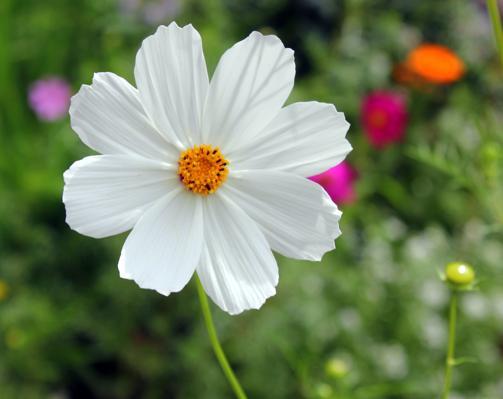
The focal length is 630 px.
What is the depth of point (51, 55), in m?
0.457
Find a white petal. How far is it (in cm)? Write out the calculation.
Position in the image: (173, 83)
Edges: (167, 26), (180, 148)
Apparent size = √((180 - 167)² + (148 - 26)²) = 123 px
True size ≈ 3.2 cm
Distance = focal length · true size / apparent size = 630 · 3.2 / 123 = 16.4 cm
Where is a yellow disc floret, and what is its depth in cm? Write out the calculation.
Position in the image: (202, 169)
Edges: (187, 148), (217, 188)
Apparent size = √((217 - 187)² + (188 - 148)²) = 50 px
True size ≈ 1.4 cm
Distance = focal length · true size / apparent size = 630 · 1.4 / 50 = 17.6 cm
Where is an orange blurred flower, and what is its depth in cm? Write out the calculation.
Position in the image: (435, 64)
Edges: (407, 56), (464, 71)
Apparent size = √((464 - 407)² + (71 - 56)²) = 59 px
True size ≈ 4.6 cm
Distance = focal length · true size / apparent size = 630 · 4.6 / 59 = 49.1 cm
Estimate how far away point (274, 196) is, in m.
0.174
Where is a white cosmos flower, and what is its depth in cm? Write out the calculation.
Position in the image: (236, 189)
Edges: (75, 96), (334, 237)
Apparent size = √((334 - 75)² + (237 - 96)²) = 295 px
True size ≈ 7.9 cm
Distance = focal length · true size / apparent size = 630 · 7.9 / 295 = 16.9 cm
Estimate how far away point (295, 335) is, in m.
0.371
